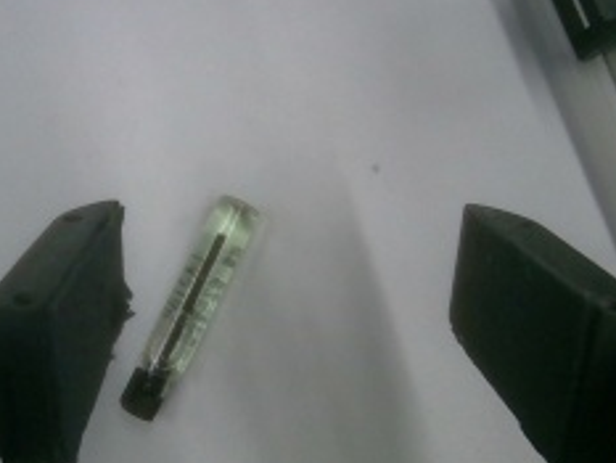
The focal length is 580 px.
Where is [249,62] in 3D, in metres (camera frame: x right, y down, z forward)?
(-0.015, -0.042, 0.141)

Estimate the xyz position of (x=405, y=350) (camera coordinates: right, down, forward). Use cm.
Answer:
(2.2, 2.7, 13.7)

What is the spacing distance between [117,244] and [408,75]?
8.7 centimetres

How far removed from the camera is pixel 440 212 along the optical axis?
5.61 inches

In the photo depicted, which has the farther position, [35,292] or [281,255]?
[281,255]

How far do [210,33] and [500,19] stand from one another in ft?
0.244

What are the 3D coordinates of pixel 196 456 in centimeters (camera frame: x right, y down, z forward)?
(-2.5, 5.0, 12.8)

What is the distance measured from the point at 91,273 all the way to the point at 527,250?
61 millimetres

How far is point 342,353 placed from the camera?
13.5 cm

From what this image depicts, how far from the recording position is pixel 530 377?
0.261 feet

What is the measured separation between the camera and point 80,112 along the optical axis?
5.28 inches

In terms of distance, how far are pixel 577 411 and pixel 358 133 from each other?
8.5 centimetres

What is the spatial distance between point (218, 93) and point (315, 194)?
0.035 metres

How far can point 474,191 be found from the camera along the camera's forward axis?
14.4cm

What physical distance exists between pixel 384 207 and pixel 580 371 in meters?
0.074

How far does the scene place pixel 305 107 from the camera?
0.141 metres

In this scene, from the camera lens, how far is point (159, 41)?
0.455 ft

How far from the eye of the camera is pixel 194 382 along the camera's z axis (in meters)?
0.130

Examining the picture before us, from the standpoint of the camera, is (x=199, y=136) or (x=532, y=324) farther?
(x=199, y=136)

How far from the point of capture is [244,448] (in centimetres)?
13.0

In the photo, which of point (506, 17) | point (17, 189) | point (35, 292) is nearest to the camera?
point (35, 292)

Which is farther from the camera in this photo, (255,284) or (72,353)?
(255,284)

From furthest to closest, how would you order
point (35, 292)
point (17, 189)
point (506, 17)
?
1. point (506, 17)
2. point (17, 189)
3. point (35, 292)
